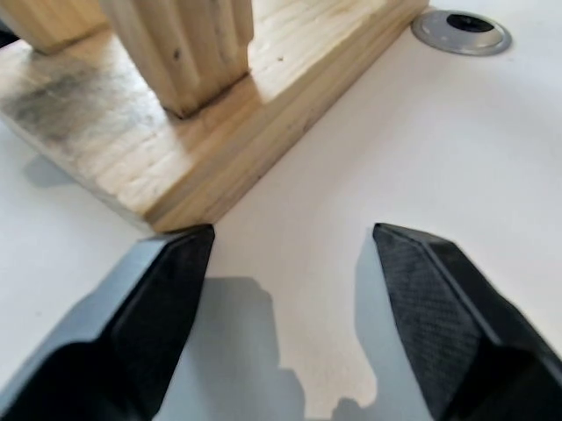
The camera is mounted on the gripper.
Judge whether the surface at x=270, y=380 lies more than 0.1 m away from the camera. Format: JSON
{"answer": false}
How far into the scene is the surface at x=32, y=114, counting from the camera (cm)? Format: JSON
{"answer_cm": 9.5}
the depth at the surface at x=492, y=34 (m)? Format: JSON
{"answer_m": 0.180}
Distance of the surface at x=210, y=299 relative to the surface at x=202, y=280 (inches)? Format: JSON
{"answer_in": 0.3}
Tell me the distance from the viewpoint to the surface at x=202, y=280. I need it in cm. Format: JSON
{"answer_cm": 9.2}
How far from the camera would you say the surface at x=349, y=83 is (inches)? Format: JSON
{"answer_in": 6.0}
